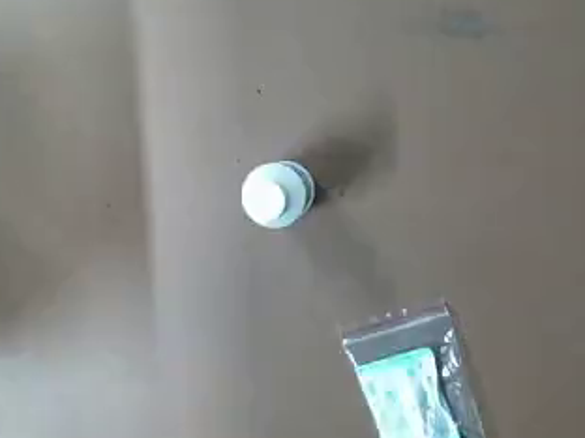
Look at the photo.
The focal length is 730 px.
- So how far away from us is pixel (462, 367) in this picture? Tell me briefly.
- I'd estimate 22.6 in.
- how far away is pixel (27, 403) from the camera in this shot
Tell me briefly.
- I'd say 25.1 in.
- distance from pixel (265, 268) to pixel (276, 321)? Tell me briefly.
- It comes to 1.8 in.
- the depth at pixel (479, 380)? Tell me briefly.
- 22.6 in from the camera.
